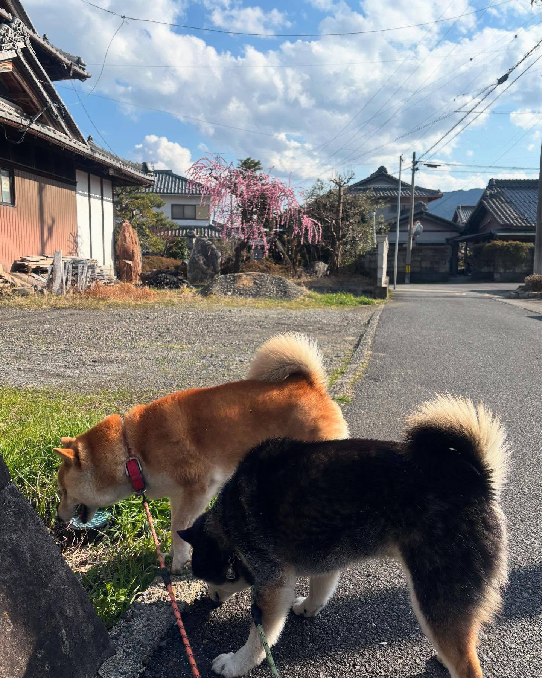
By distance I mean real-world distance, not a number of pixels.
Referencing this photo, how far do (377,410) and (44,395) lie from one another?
3304 millimetres

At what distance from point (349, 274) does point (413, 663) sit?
2266 centimetres

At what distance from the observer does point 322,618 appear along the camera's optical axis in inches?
90.2

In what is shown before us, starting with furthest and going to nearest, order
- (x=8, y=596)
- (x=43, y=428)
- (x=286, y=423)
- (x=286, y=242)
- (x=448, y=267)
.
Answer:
(x=448, y=267)
(x=286, y=242)
(x=43, y=428)
(x=286, y=423)
(x=8, y=596)

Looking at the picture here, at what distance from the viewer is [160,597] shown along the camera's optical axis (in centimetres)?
229

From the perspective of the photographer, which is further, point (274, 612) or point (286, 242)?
point (286, 242)

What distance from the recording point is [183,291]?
52.4 ft

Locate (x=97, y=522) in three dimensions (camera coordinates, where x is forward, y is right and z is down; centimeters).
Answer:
(286, -99, 105)

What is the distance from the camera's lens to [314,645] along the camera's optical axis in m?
2.12

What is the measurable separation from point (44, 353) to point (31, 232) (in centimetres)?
873

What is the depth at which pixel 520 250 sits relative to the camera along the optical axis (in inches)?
1267

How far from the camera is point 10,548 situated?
1694 millimetres

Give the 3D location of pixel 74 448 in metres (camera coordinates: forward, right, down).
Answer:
(2.58, -1.01, 0.56)

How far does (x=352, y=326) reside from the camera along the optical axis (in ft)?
35.8

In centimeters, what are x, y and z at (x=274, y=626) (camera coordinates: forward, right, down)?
(197, 1, 113)

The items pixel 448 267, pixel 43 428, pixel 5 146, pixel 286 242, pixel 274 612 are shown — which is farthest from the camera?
pixel 448 267

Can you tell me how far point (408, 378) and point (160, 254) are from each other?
963 inches

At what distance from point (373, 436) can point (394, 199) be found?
44185mm

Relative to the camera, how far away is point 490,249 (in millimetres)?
33250

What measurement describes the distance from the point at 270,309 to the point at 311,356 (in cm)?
1048

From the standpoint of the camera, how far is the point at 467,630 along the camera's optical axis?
1.76 meters

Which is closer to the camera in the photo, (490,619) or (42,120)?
(490,619)

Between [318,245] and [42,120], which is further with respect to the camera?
[318,245]
